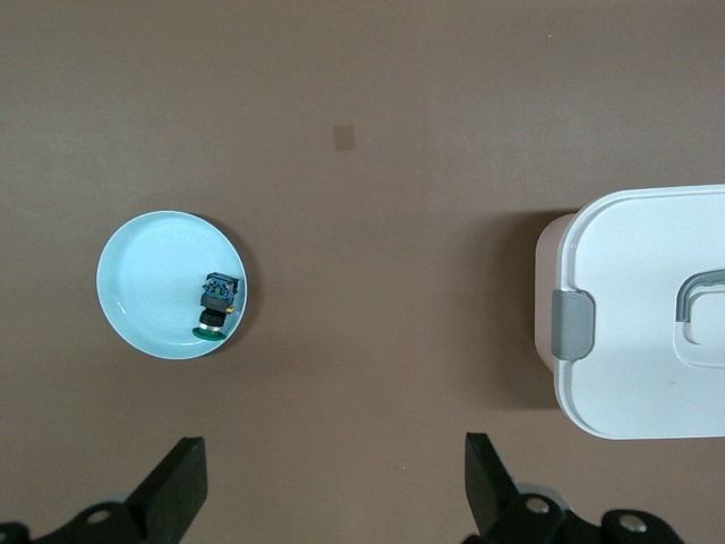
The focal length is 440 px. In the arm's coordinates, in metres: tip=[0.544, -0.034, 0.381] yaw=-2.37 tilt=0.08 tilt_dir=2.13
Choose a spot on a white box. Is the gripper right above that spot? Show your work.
White box: pixel (646, 312)
Going straight down, the gripper lands at: (362, 276)
Gap right in the image ≈ 0.261 m
Gap up in the image ≈ -0.013 m
Image right, in the arm's axes = (cos(yaw), sin(yaw)) = (cos(-2.37), sin(-2.37)) = (-0.717, -0.697)
Image up, in the arm's axes = (-sin(yaw), cos(yaw)) = (0.697, -0.717)
Move = gap right · image right + gap up · image up = 0.261 · (-0.717, -0.697) + (-0.013) · (0.697, -0.717) = (-0.196, -0.173) m
New position = tip + move = (0.544, -0.034) + (-0.196, -0.173) = (0.348, -0.207) m
Distance to move = √((-0.196)² + (-0.173)²) = 0.261 m
Lined up (within 0.02 m)? 0.261 ≥ 0.02, so no
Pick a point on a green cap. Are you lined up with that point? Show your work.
Green cap: pixel (218, 303)
Going straight down, the gripper lands at: (362, 276)
Gap right in the image ≈ -0.172 m
Gap up in the image ≈ -0.024 m
Image right, in the arm's axes = (cos(yaw), sin(yaw)) = (cos(-2.37), sin(-2.37)) = (-0.717, -0.697)
Image up, in the arm's axes = (-sin(yaw), cos(yaw)) = (0.697, -0.717)
Move = gap right · image right + gap up · image up = -0.172 · (-0.717, -0.697) + (-0.024) · (0.697, -0.717) = (0.107, 0.137) m
New position = tip + move = (0.544, -0.034) + (0.107, 0.137) = (0.651, 0.103) m
Distance to move = √(0.107² + 0.137²) = 0.174 m
Lined up (within 0.02 m)? 0.174 ≥ 0.02, so no
